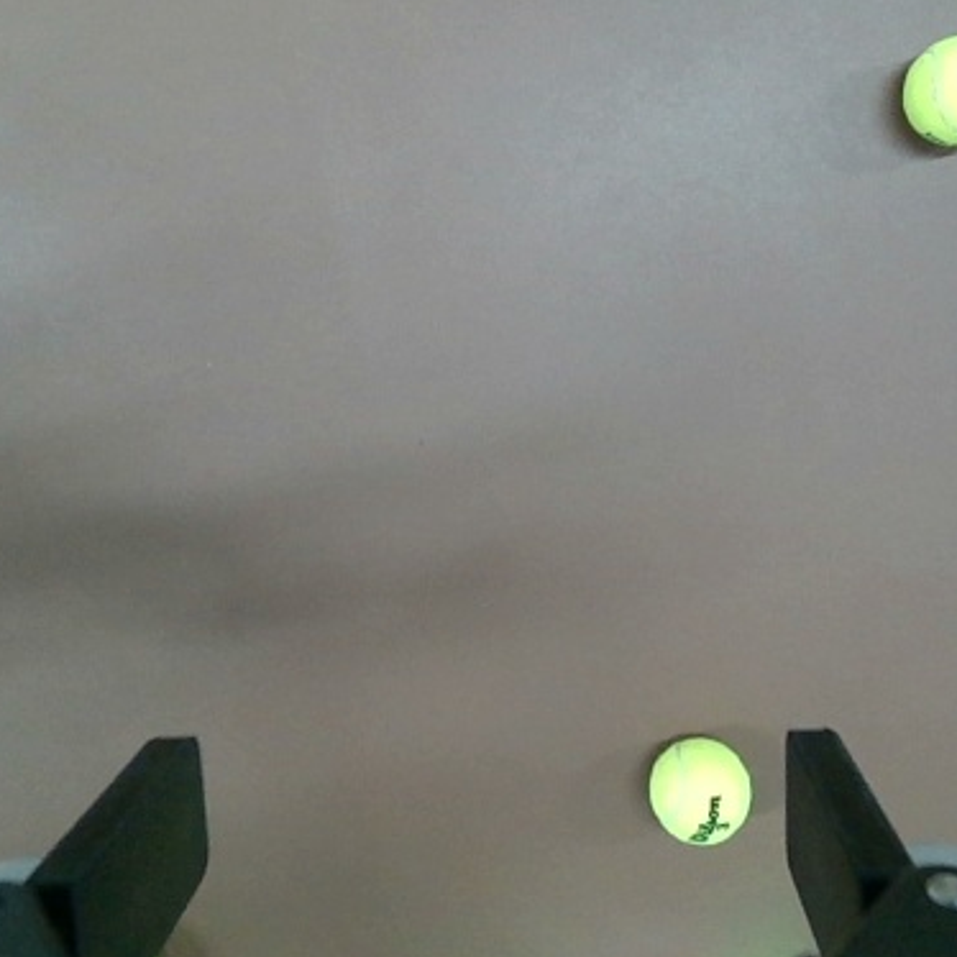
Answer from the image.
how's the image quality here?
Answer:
a bit soft and grainy
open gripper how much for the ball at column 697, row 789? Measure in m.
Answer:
0.071 m
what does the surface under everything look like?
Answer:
it's a plain, smooth grey-brown surface with some soft shadows and a slight sheen.
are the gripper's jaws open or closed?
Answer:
they're open, with a wide gap between them.
